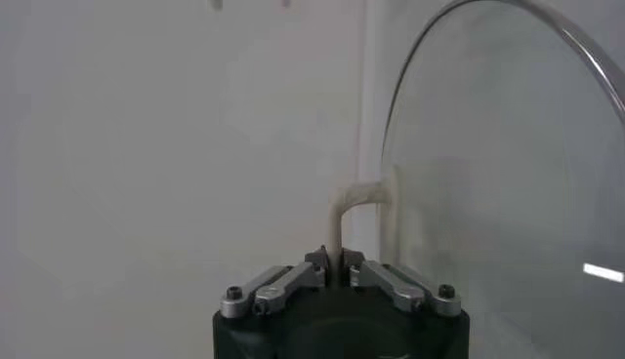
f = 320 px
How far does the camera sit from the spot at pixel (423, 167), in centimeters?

30.5

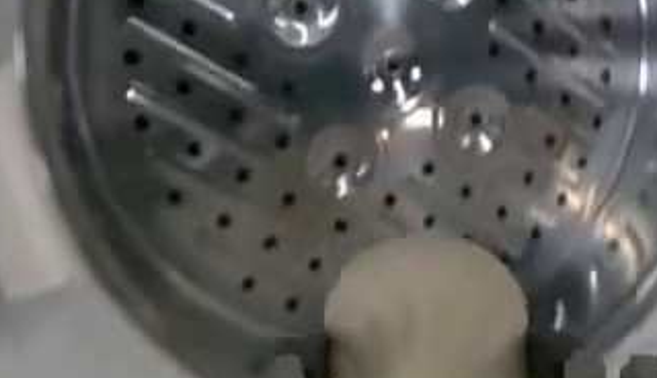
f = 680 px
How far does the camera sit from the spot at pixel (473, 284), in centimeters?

22.1

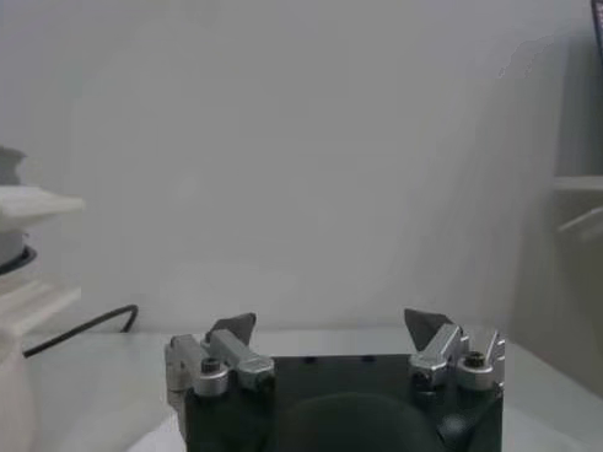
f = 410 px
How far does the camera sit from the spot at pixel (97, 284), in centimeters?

55.9

